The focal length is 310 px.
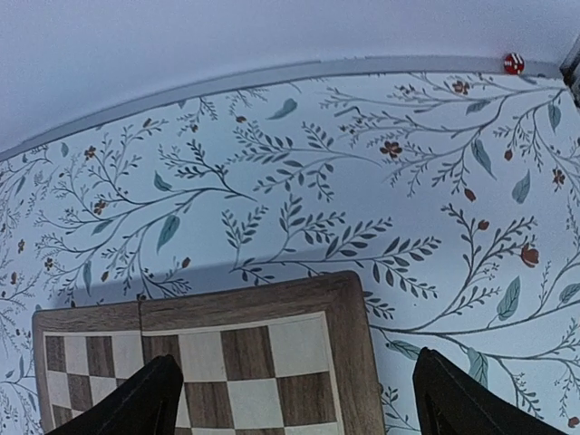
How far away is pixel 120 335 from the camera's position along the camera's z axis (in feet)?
0.595

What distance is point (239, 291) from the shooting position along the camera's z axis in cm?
17.6

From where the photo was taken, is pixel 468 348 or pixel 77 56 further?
pixel 77 56

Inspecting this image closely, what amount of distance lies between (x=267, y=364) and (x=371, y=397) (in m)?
0.060

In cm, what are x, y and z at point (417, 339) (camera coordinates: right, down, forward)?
(7.7, 7.6, 16.9)

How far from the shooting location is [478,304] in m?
0.167

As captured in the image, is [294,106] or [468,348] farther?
[294,106]

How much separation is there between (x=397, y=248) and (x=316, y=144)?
0.315 ft

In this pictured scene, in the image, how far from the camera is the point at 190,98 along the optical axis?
0.271 m

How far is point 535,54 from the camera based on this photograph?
0.722ft

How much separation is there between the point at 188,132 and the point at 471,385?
265 millimetres

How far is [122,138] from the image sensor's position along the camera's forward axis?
27.5 cm

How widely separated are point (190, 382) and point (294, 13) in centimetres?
28.2

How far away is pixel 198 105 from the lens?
0.265m

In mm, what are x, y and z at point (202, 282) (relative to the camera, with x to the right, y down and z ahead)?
(-63, 47, 209)

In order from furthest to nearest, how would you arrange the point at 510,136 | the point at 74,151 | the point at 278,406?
the point at 74,151 → the point at 510,136 → the point at 278,406

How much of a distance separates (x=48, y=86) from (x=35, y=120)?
91 millimetres

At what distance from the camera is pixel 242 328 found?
16.8 centimetres

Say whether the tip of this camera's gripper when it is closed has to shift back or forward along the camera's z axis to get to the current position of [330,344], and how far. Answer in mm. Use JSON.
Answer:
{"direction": "forward", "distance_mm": 63}

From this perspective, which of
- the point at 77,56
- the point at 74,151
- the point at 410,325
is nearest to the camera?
the point at 410,325

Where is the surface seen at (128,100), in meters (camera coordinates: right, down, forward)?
(-0.184, -0.130, 0.299)

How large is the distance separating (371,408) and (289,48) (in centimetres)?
28.6

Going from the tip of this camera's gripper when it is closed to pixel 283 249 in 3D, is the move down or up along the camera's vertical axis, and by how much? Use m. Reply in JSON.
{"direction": "up", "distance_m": 0.030}

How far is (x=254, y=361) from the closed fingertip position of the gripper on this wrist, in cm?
7.7

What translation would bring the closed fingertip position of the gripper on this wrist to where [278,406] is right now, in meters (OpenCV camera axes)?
(-0.009, 0.054, 0.057)

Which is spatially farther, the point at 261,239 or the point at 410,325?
the point at 261,239

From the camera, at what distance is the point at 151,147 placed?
0.261m
